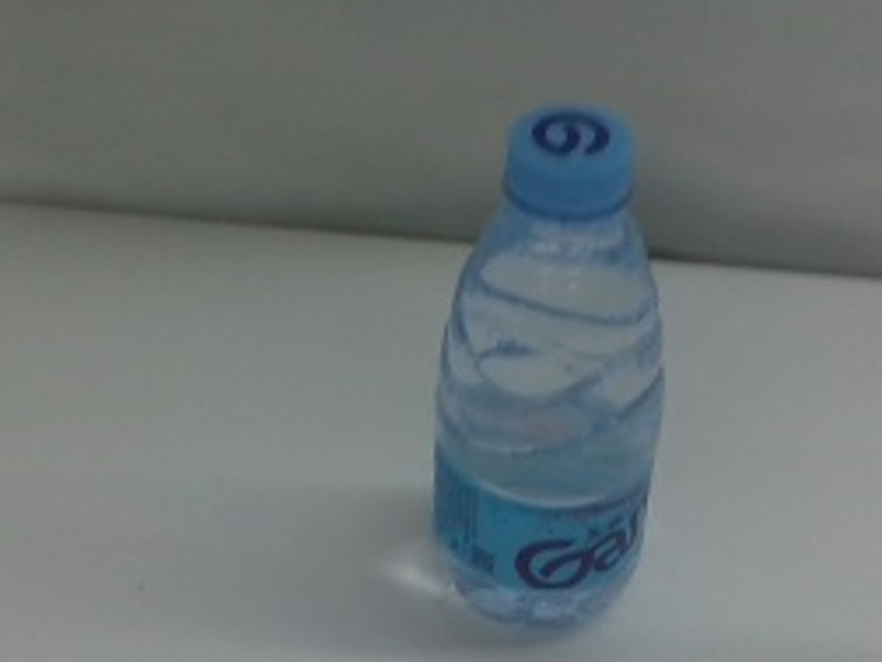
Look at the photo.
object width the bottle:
61 mm
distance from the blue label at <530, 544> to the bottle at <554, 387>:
53 mm
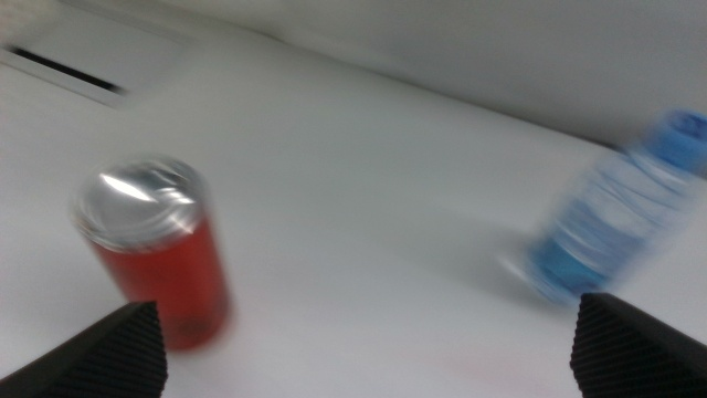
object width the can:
58 mm
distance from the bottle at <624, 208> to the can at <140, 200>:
274 mm
